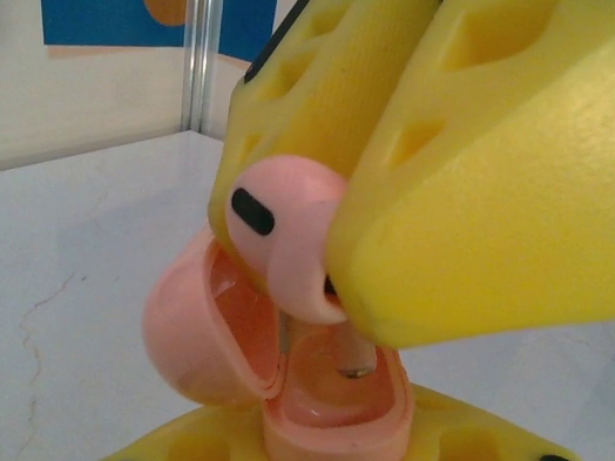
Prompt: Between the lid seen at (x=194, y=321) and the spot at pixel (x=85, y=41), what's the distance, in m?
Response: Roughly 0.669 m.

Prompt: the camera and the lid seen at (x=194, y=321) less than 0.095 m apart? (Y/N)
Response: Y.

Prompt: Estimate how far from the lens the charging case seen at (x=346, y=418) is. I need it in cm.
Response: Roughly 6.6 cm.

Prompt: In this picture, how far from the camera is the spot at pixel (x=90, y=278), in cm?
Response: Roughly 38.5 cm.

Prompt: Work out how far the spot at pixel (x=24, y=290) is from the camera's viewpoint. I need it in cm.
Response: Roughly 35.6 cm.

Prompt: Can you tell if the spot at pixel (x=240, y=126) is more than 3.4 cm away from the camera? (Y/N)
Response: Y.

